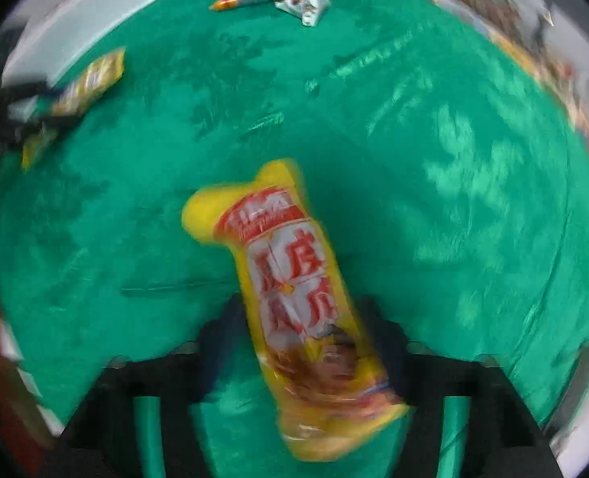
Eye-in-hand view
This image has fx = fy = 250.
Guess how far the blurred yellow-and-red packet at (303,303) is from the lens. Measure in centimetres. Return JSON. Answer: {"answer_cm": 10.1}
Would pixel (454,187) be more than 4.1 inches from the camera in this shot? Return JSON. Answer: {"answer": true}
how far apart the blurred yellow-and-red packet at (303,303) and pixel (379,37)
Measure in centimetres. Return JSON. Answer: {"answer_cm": 26.1}
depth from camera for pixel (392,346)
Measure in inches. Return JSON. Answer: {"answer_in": 3.2}
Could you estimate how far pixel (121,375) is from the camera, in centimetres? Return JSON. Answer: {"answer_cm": 6.0}
